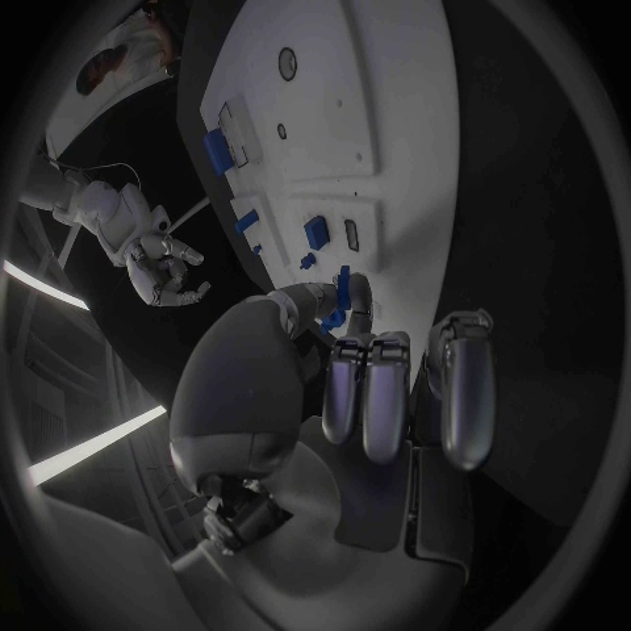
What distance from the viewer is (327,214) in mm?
149

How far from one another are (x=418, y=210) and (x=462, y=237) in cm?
3.1

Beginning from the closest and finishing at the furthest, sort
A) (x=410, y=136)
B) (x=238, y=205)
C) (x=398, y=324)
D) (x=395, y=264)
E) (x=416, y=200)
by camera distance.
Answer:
(x=410, y=136)
(x=416, y=200)
(x=395, y=264)
(x=398, y=324)
(x=238, y=205)

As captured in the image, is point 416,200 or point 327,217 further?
point 327,217

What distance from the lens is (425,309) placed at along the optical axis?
0.137 m

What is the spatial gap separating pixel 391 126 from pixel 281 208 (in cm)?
16.5

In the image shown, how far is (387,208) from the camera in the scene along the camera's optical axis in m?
0.113

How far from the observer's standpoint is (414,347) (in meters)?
0.173

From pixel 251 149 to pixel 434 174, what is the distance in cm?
18.9

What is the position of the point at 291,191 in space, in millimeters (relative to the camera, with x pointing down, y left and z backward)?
(-112, 30, -179)

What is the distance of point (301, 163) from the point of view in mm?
134

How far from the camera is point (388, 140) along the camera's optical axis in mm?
83

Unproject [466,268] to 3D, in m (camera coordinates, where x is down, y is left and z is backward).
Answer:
(-0.026, -0.100, -0.094)

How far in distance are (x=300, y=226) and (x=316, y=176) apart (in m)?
0.066

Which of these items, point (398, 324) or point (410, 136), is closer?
point (410, 136)

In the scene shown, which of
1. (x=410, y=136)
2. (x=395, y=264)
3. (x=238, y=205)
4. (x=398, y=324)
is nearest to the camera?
(x=410, y=136)

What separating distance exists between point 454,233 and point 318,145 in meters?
0.108

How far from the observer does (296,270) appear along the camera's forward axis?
289 mm

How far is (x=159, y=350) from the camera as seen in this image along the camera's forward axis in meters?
0.881

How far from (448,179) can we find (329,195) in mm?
97

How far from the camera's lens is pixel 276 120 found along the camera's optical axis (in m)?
0.118

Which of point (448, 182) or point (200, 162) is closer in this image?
point (448, 182)

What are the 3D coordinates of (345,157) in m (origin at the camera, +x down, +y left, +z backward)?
(-0.088, -0.018, -0.103)
